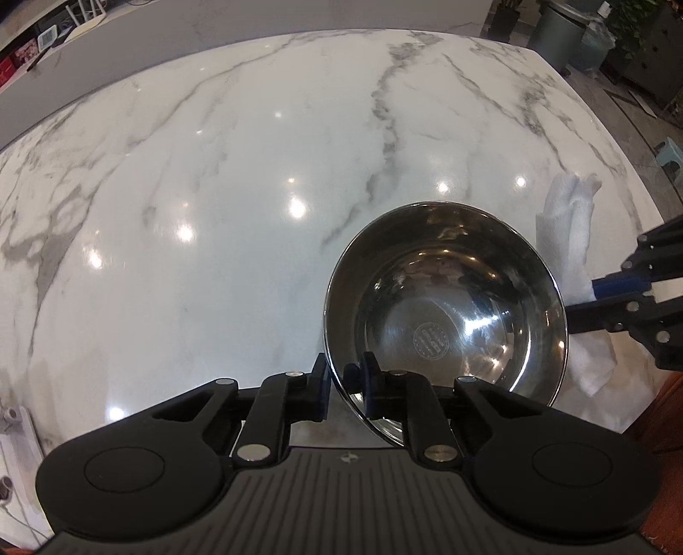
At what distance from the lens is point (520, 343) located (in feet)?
0.553

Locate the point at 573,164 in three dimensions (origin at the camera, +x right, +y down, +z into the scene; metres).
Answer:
(0.274, -0.146, 0.295)

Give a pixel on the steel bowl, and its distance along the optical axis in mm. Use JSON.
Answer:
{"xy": [446, 295], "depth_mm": 185}

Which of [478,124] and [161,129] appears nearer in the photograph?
[161,129]

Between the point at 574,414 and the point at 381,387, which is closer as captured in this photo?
the point at 381,387

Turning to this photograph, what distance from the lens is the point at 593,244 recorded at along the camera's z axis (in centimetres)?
25.5

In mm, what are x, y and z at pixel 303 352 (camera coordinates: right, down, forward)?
(-28, 43, 200)

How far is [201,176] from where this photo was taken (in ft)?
0.797

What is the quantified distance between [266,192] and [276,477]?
0.224 meters

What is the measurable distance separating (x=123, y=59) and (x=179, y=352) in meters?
0.620

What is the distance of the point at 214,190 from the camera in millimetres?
239

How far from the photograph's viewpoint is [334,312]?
149mm

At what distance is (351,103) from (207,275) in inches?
8.65

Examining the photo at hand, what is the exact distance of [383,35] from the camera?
1.175 feet

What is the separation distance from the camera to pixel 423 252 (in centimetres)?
17.3

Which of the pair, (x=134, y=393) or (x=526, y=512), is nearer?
(x=526, y=512)

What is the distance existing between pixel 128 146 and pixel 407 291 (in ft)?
1.024

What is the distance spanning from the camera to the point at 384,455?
0.199ft

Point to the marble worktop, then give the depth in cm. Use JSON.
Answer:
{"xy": [214, 214], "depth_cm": 23.1}
